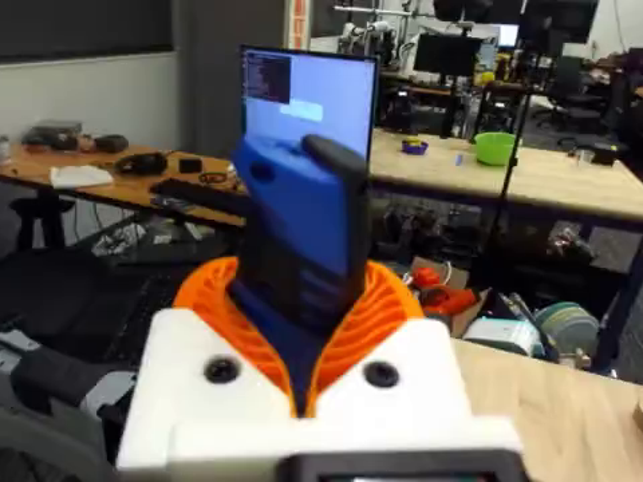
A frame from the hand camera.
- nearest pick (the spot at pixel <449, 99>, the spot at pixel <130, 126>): the spot at pixel <130, 126>
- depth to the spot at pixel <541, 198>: 2.1 metres
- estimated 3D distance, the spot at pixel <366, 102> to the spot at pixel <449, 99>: 3.6 metres
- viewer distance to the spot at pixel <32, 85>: 2.2 metres
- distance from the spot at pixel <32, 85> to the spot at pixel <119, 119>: 0.6 metres
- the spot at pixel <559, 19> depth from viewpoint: 6.2 metres
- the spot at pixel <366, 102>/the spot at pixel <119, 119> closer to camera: the spot at pixel <366, 102>
